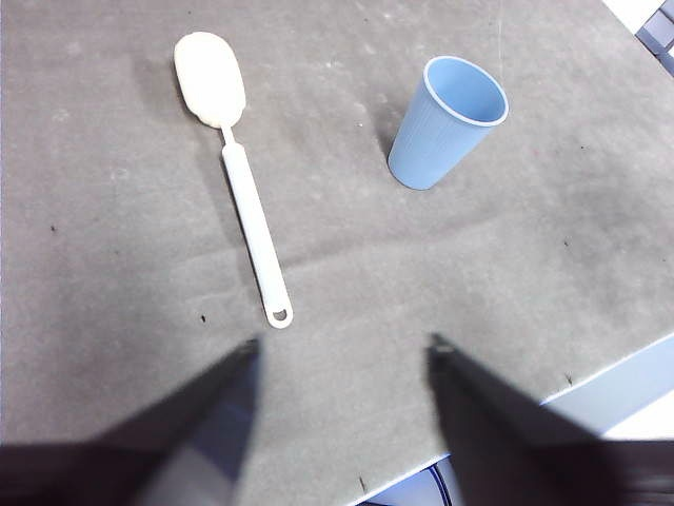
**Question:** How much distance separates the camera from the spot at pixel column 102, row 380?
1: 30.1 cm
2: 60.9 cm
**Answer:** 1: 30.1 cm

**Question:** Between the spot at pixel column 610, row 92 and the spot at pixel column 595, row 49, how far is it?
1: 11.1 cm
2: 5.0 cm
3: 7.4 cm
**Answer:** 1: 11.1 cm

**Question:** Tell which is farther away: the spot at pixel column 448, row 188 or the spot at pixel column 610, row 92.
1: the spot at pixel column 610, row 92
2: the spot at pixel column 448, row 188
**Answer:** 1: the spot at pixel column 610, row 92

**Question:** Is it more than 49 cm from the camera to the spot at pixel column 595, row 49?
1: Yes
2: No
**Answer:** 1: Yes

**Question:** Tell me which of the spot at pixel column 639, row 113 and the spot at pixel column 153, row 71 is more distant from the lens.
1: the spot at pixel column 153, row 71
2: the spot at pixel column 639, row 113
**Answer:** 2: the spot at pixel column 639, row 113

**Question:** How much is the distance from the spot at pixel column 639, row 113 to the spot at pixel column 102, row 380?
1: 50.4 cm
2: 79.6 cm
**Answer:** 2: 79.6 cm

